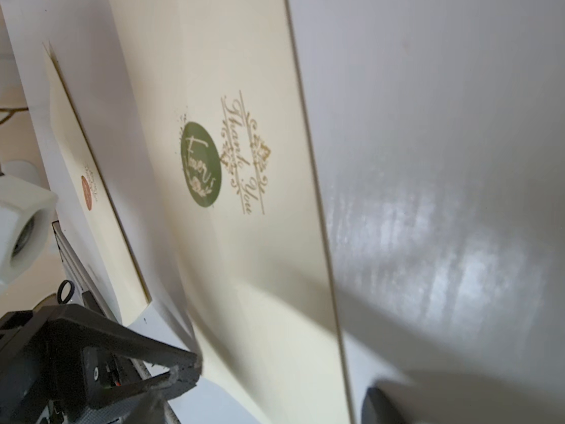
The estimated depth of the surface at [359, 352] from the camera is 0.10 meters.
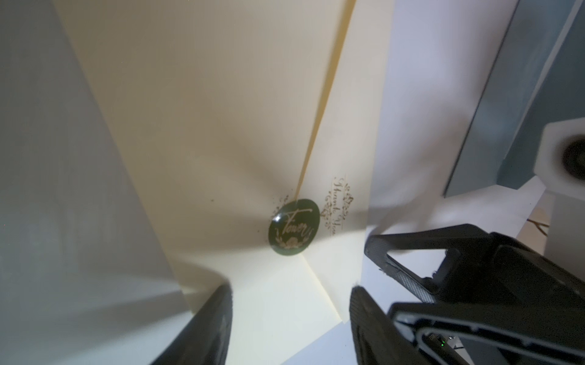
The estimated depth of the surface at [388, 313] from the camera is 0.11 meters.
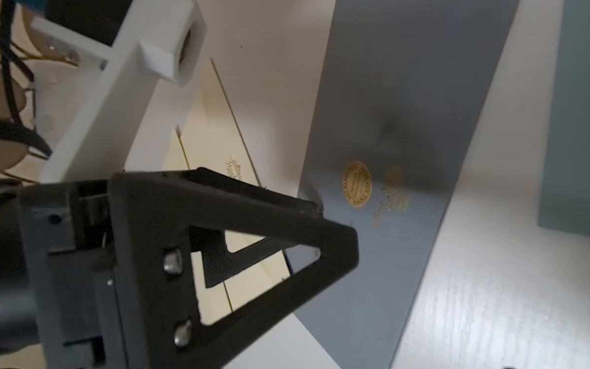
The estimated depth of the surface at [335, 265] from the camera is 0.13 meters.
